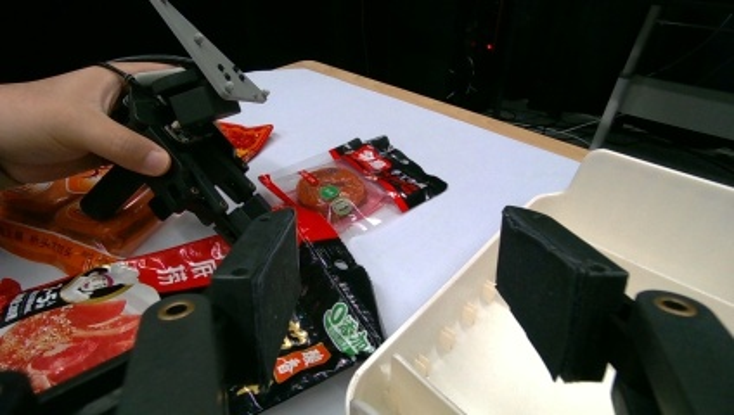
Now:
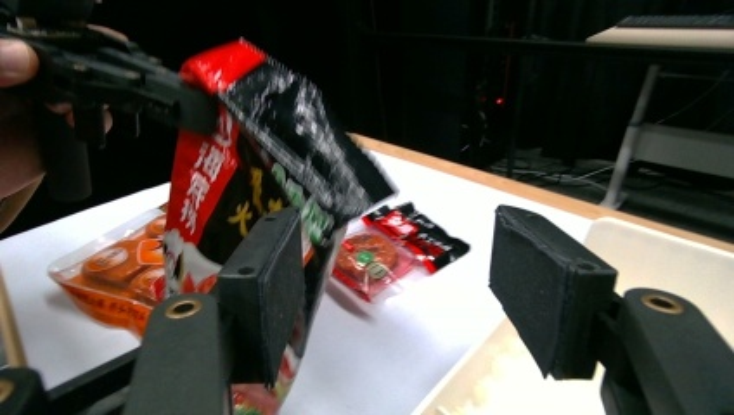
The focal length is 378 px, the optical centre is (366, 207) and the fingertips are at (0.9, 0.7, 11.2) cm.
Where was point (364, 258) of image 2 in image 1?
[328, 192]
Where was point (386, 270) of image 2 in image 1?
[353, 207]
